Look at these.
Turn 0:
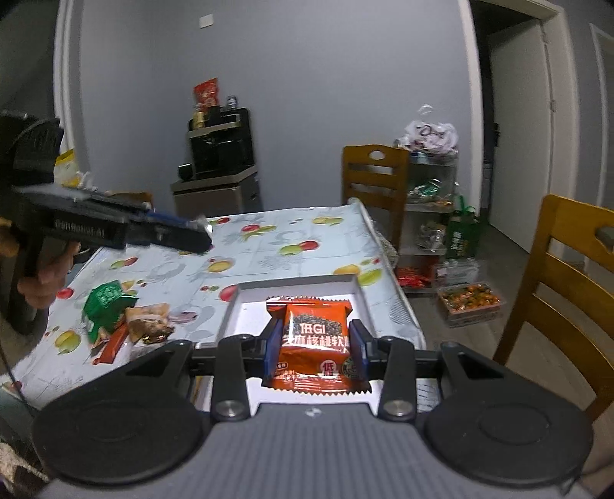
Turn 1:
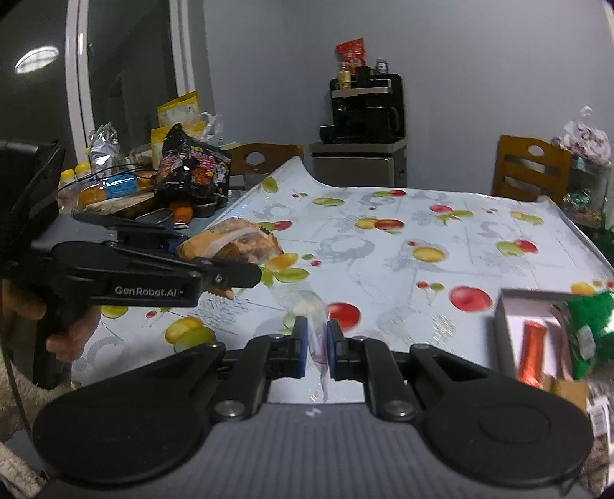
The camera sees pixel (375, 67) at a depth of 4.1 feet.
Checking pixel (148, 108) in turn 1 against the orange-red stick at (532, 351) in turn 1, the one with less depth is the orange-red stick at (532, 351) in turn 1.
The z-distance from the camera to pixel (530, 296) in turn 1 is 0.9 feet.
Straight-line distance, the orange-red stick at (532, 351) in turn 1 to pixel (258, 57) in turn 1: 5.6 feet.
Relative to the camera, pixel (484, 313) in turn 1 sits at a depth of 1.0 feet.
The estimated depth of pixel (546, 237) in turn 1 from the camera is 1.4 feet.
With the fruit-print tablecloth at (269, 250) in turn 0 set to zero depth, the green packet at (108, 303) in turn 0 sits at -0.9 feet.
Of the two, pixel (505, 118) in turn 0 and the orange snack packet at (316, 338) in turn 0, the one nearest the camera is the orange snack packet at (316, 338) in turn 0.
